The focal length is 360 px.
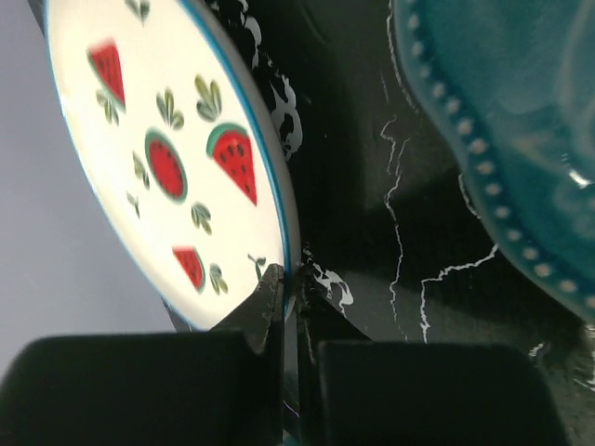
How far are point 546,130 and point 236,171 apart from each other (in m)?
0.114

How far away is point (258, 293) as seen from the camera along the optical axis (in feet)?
0.361

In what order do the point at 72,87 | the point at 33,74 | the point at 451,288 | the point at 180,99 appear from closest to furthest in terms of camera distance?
the point at 451,288 → the point at 180,99 → the point at 72,87 → the point at 33,74

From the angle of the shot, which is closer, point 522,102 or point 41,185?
point 522,102

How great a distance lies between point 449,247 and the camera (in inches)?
4.24

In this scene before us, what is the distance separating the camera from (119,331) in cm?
34.1

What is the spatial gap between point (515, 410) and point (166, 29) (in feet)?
0.544

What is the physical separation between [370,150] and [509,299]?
59mm

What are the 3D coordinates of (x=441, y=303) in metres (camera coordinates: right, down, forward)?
(0.046, 0.025, 0.118)

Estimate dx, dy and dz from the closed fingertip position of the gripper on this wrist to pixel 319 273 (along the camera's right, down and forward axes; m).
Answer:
(0.011, 0.001, 0.008)

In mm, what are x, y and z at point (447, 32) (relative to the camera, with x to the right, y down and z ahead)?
(27, -36, 66)

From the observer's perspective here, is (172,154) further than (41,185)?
No

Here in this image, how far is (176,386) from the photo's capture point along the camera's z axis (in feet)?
0.102

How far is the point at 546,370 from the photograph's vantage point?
102 millimetres

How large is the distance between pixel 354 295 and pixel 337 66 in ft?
0.281

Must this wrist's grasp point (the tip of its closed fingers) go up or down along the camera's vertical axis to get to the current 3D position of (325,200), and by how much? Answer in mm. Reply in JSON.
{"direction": "up", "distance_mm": 29}

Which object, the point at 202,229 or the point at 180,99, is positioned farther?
the point at 202,229

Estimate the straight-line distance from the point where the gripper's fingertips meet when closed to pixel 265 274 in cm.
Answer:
2.0

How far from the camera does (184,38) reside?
141 mm

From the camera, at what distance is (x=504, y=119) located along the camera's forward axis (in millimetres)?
65

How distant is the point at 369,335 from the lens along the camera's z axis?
151mm

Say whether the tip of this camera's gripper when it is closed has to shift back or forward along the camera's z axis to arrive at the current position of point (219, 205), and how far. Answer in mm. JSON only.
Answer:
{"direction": "forward", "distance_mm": 23}

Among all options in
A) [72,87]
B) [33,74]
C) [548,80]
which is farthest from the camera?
[33,74]

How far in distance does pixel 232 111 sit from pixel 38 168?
0.829ft

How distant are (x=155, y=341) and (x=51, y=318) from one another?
0.347 m

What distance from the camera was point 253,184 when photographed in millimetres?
148

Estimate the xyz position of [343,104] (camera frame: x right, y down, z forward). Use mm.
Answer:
(14, -39, 114)
